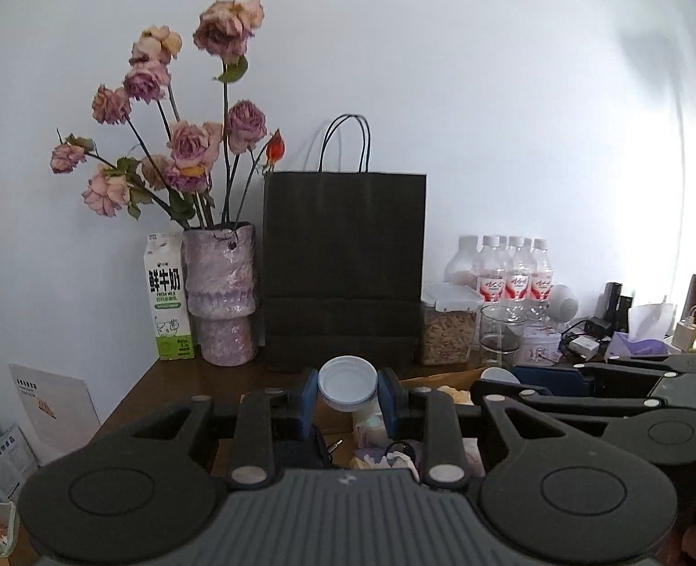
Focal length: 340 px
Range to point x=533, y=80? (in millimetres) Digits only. 546
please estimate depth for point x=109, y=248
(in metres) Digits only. 0.606
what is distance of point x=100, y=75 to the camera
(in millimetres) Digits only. 494
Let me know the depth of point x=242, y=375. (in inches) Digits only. 21.0
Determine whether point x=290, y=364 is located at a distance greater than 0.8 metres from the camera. no
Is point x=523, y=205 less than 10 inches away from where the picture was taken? no
